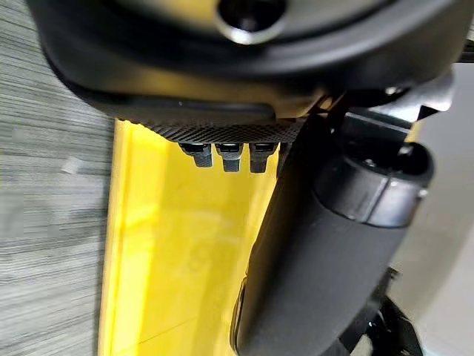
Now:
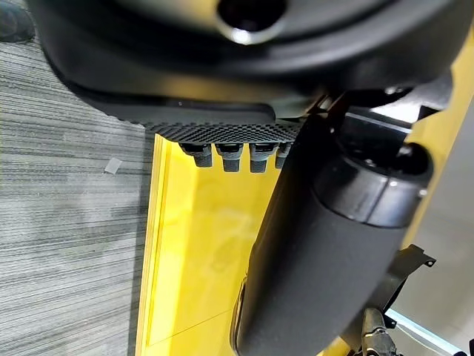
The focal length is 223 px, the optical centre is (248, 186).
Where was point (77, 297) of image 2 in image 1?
[33, 306]
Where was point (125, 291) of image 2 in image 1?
[87, 298]
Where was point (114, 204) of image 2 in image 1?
[73, 206]
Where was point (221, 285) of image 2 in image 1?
[190, 288]
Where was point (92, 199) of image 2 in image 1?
[48, 200]
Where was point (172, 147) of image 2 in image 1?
[134, 147]
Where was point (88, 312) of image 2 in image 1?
[46, 321]
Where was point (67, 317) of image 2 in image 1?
[23, 327]
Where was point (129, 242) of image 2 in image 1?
[91, 246]
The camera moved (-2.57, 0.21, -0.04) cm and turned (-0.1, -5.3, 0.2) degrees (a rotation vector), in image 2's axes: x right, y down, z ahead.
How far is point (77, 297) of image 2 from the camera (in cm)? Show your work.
In image 1: (33, 306)
Lens distortion: too large to triangulate
Depth ≈ 60.1 cm
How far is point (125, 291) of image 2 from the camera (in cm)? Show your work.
In image 1: (87, 298)
Lens distortion: small
With the camera's turn undone = (87, 298) rotated by (0.1, 5.3, -0.2) degrees = (117, 291)
Parallax in x = 117 - 125 = -8 px, too small to triangulate
Depth ≈ 68.1 cm
